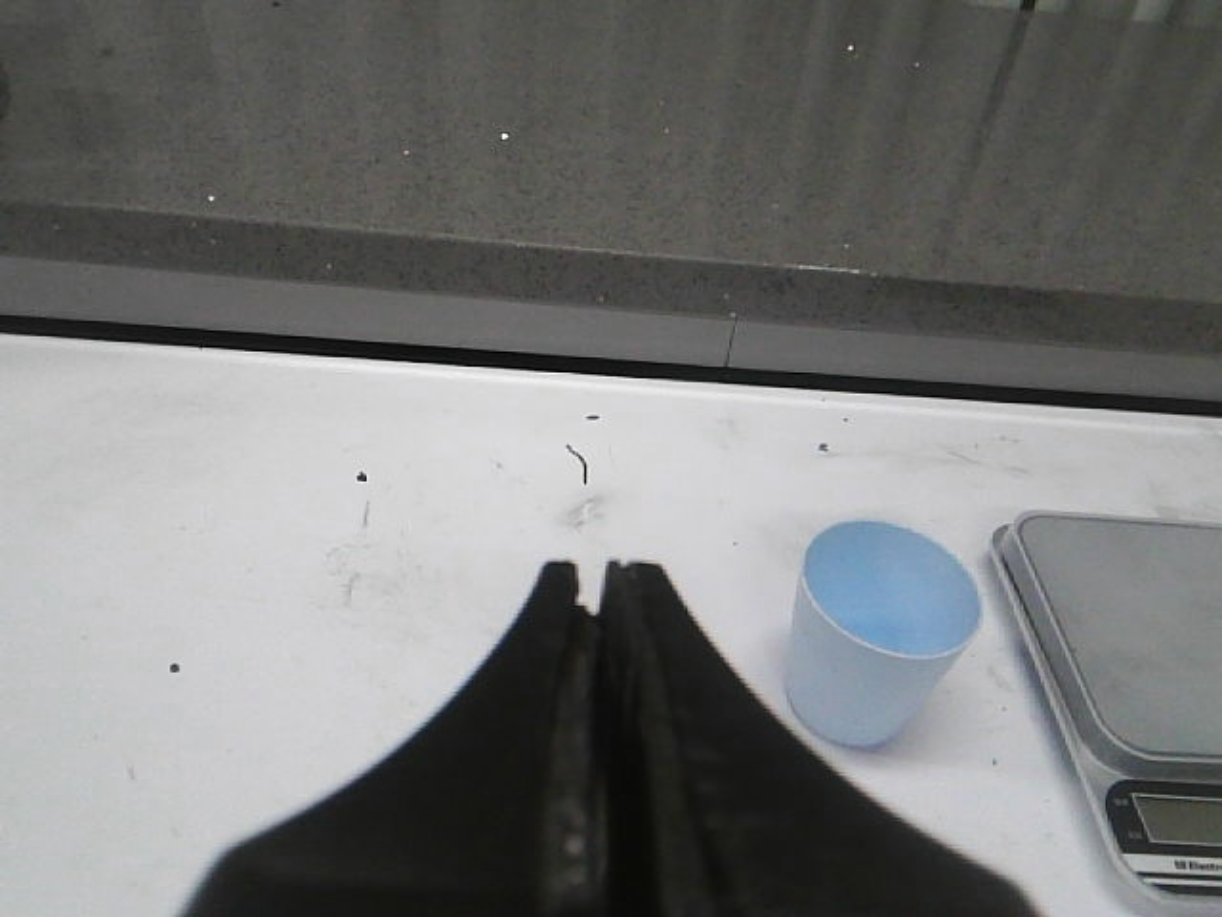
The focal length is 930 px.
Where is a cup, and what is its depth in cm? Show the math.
Position in the image: (888, 602)
Edges: (853, 746), (907, 529)
Apparent span = √((907 - 853)² + (746 - 529)²) = 224 px
Real span ≈ 10.0 cm
Distance from the camera = focal length · real span / apparent span = 930 · 10.0 / 224 = 41.5 cm
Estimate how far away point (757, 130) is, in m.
0.733
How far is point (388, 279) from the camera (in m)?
0.583
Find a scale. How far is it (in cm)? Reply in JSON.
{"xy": [1117, 597], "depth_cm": 46.1}
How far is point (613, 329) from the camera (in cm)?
61.4
